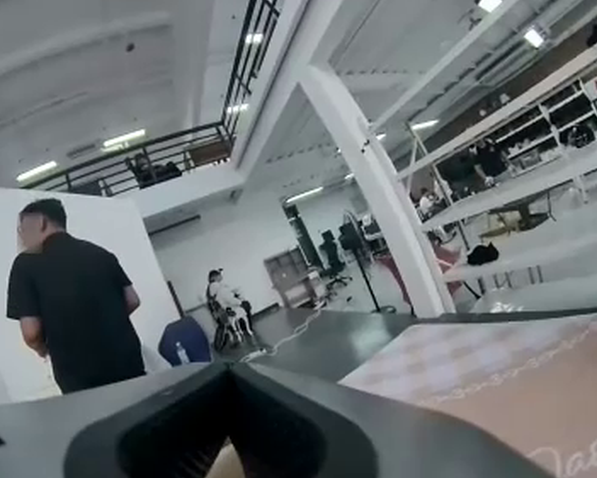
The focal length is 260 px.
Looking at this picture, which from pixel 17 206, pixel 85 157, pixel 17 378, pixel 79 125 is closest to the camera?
pixel 17 378

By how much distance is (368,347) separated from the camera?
2.21 meters

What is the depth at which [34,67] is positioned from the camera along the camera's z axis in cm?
275.5

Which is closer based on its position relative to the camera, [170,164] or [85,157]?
[170,164]

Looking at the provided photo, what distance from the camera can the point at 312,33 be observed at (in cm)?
182.9

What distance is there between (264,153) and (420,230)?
2436 millimetres

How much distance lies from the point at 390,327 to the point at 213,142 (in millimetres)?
4200

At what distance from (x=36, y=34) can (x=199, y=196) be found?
14.796 feet

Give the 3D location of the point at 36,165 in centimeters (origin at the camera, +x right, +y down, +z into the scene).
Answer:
(-747.7, -222.5, 487.6)

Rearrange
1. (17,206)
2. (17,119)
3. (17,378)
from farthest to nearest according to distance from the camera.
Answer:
1. (17,119)
2. (17,206)
3. (17,378)

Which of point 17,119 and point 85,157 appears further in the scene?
point 85,157

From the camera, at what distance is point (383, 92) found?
357.5 cm

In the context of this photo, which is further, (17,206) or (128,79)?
(128,79)

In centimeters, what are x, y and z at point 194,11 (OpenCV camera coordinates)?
(-159.6, -409.9, 339.8)

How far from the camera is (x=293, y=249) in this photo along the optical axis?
5.62m

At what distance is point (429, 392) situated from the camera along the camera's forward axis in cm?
32.3

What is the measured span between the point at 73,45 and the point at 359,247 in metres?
6.29

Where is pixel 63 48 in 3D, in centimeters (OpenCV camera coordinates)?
(-426.5, -381.4, 290.7)

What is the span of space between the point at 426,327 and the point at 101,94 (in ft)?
23.85

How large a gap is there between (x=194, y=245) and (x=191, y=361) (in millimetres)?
3271

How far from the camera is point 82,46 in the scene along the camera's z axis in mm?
3156

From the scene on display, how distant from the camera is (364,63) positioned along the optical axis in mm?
2922

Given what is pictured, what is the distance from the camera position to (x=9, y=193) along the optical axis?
1.56m
